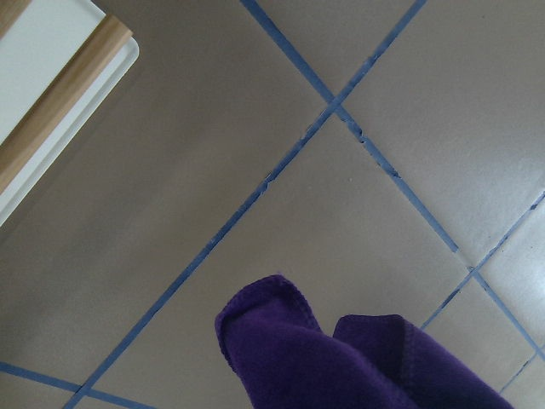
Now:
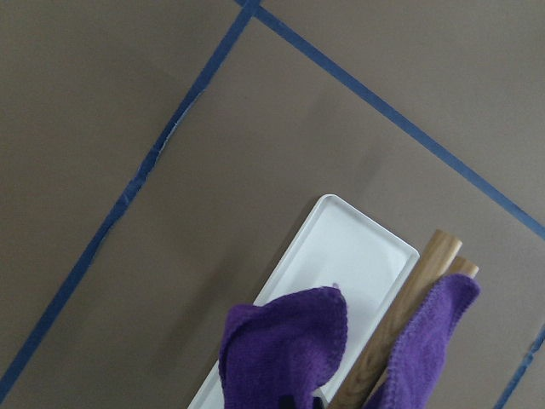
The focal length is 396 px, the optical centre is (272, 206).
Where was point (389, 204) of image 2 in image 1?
out of view
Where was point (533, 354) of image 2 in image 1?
[269, 183]
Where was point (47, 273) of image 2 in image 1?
out of view
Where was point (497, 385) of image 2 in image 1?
[229, 208]
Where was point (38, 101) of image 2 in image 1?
out of view
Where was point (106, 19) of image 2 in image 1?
out of view
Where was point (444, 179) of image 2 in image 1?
out of view
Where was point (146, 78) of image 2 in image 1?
out of view
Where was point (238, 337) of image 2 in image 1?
moved
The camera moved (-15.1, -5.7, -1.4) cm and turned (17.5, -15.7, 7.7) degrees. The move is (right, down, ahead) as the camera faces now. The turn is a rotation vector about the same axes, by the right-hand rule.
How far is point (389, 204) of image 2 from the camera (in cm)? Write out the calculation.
Same point in image 1: out of view, so can't triangulate
Depth by eye ≈ 35.3 cm
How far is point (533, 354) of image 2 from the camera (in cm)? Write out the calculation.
Same point in image 1: (269, 183)
Lens distortion: small
Corrected for the turn = (269, 183) rotated by (-17.5, 15.7, -7.7) degrees = (388, 301)
Disparity in x = 388 − 533 = -145 px
Pixels from centre = 388 − 272 = 116 px
Depth = (focal length × move right − pixels from centre × move ahead) / disparity = (396 × (-15.1) − 116 × (-1.4)) / (-145) = (-5979.6 − (-162.4)) / (-145) = -5817.2 / (-145) = 40.1 cm
